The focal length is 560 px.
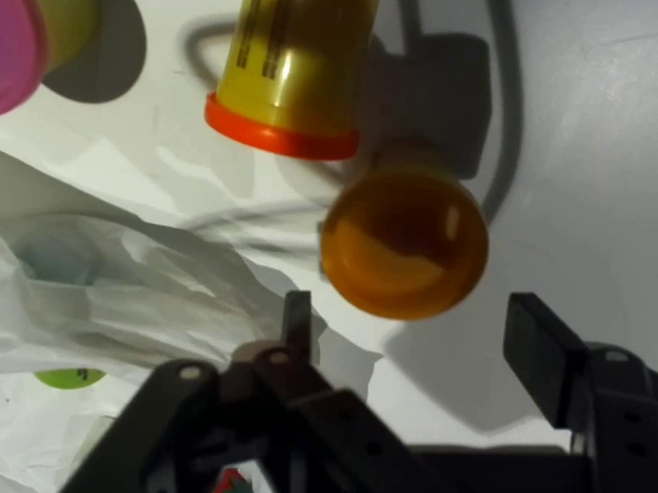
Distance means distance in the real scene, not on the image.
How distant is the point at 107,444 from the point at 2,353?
0.089 meters

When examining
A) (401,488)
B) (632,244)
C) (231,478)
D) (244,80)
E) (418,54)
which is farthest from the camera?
(231,478)

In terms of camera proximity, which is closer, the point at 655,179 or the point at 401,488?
the point at 401,488

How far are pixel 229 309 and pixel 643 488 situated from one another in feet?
0.491

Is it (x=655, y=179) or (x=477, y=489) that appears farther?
(x=655, y=179)

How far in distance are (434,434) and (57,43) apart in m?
0.244

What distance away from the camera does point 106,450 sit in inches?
3.61

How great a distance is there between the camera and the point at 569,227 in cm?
22.1

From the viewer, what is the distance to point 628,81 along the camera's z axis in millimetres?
190

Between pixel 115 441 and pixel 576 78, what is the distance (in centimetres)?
17.9

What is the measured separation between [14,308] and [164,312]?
46mm

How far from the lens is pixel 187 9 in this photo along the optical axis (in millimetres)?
190

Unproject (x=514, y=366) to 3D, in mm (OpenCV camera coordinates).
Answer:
(54, 35, 164)

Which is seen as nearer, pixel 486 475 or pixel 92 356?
pixel 486 475

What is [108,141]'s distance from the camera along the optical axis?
219mm

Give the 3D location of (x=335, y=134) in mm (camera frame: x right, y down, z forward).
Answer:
(2, -34, 169)

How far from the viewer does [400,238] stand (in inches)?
6.64

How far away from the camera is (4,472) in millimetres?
324

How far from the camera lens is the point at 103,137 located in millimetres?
218

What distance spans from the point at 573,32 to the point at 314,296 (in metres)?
0.142

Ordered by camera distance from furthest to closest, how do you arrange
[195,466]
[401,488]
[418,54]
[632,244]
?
[632,244] > [418,54] > [195,466] > [401,488]

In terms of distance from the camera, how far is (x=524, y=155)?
0.207m

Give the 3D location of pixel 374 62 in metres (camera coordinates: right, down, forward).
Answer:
(0.016, -0.064, 0.194)
